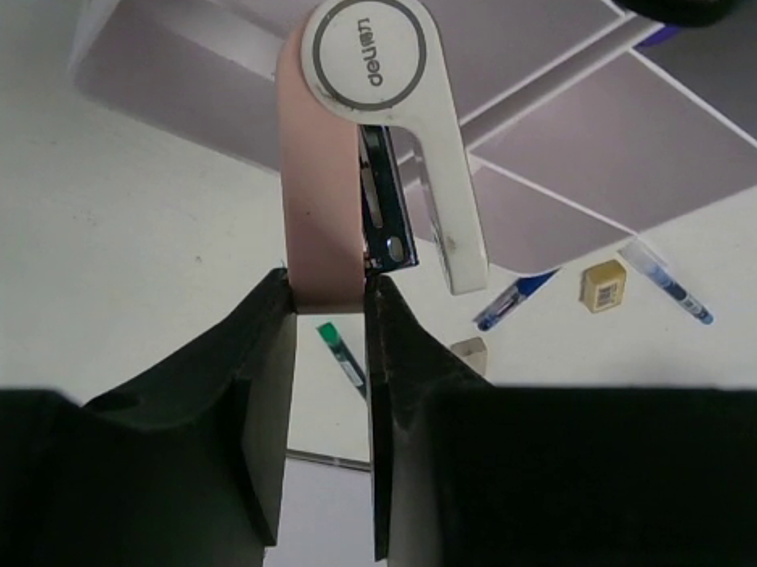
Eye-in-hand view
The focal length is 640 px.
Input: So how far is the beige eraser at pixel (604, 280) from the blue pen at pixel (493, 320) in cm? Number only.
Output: 7.4
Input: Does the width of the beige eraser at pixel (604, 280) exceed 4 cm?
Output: Nope.
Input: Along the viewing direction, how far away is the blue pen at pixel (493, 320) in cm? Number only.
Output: 40.2
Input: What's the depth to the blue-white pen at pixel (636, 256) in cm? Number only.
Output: 40.1
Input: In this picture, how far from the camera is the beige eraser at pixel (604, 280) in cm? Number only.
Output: 39.5
